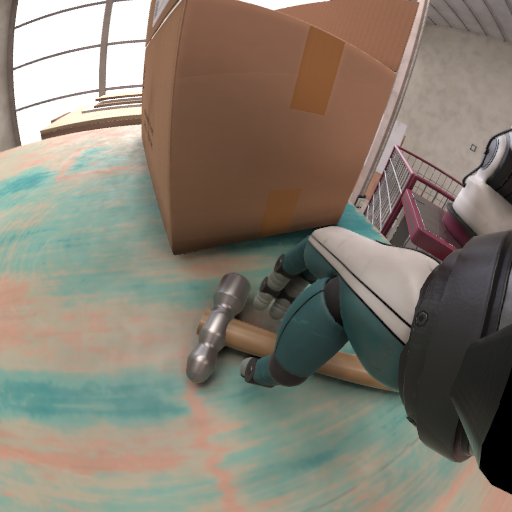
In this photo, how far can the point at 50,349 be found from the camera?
14.2 centimetres

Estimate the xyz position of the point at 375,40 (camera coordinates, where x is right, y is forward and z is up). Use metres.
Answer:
(0.173, 0.203, 0.312)

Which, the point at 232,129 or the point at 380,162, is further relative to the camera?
the point at 380,162

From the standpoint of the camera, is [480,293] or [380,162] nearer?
[480,293]

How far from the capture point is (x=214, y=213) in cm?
24.4

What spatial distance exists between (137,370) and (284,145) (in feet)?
0.827

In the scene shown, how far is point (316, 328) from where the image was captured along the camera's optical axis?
8.5 centimetres

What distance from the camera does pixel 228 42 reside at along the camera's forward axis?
12.6 cm

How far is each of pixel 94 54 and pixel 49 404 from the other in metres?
3.351

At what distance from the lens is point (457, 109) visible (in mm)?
1853

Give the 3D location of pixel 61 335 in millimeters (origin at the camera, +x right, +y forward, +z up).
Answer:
(-181, 156, -74)

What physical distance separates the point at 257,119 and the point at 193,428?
0.262 meters

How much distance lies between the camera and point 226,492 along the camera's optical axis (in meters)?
0.102

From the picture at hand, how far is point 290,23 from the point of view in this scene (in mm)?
127

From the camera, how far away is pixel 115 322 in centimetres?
18.3

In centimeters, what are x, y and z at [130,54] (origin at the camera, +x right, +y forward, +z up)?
(-147.6, 173.2, 237.0)

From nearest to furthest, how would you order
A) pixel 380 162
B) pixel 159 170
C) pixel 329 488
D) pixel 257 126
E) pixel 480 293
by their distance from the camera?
pixel 480 293, pixel 329 488, pixel 257 126, pixel 159 170, pixel 380 162

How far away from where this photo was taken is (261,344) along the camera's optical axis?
178 mm

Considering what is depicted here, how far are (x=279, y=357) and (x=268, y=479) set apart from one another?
116mm

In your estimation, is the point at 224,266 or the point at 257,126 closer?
the point at 257,126

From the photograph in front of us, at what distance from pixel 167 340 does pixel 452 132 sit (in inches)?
147.73

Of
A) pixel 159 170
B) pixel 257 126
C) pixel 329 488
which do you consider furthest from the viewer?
pixel 159 170

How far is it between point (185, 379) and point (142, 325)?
0.064 metres
